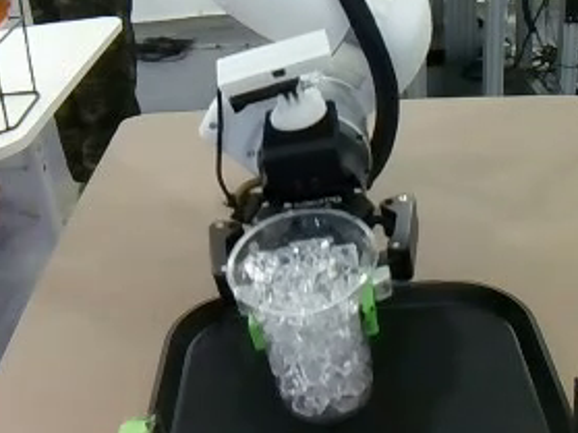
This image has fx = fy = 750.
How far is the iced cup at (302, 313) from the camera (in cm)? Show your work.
Real span ≈ 12.7 cm
Endpoints: (302, 212), (302, 417)
Span in pixels = 417 − 212 = 205 px
Depth = focal length × real span ÷ span in pixels = 750 × 12.7 ÷ 205 = 46.5 cm
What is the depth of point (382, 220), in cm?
48.2
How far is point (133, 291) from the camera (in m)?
0.584
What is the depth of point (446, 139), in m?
0.830
